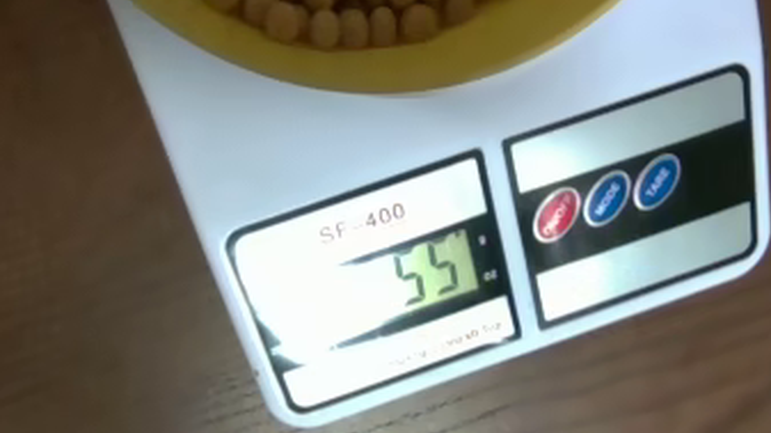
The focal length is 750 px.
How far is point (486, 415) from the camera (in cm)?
23.3
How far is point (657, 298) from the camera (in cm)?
21.2
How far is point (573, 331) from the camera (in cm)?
21.1
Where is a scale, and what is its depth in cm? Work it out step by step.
Position in the image: (440, 227)
Opposite edges: (188, 209), (766, 126)
Size in the image = sqrt((766 - 188)^2 + (209 - 126)^2) = 584 px
True size: about 15.3 cm
Depth = focal length * true size / size in the image = 750 * 15.3 / 584 = 19.6 cm
